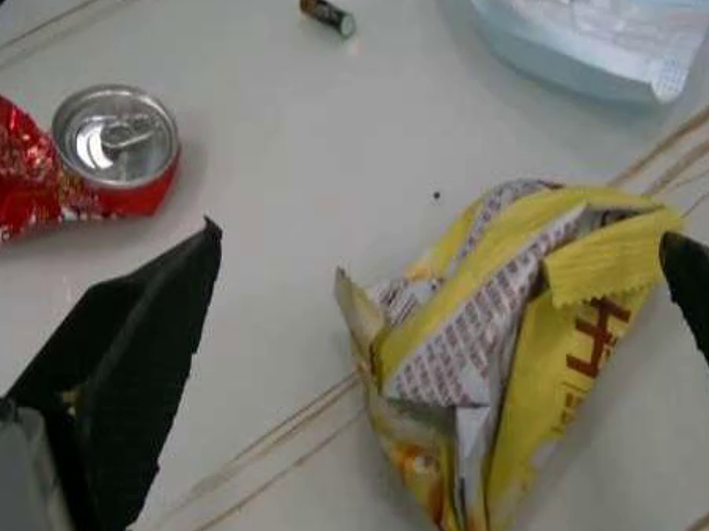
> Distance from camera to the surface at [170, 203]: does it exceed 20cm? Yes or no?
yes
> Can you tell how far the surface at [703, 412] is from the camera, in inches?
It's roughly 5.1in from the lens.
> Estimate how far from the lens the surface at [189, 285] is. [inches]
Close to 4.1in.
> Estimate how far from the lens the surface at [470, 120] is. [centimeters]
About 21.0cm.
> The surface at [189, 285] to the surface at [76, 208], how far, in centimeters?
Approximately 16.5cm.
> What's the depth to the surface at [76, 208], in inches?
Around 9.4in.
